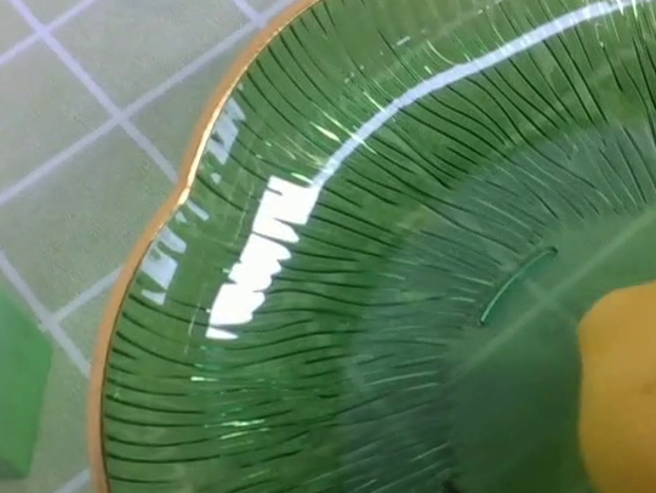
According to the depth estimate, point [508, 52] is 25 centimetres from the camera.
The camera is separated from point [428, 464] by 22 centimetres.
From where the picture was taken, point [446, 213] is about 25 centimetres away.
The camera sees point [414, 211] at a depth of 25 centimetres.
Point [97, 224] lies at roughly 27 centimetres from the camera.
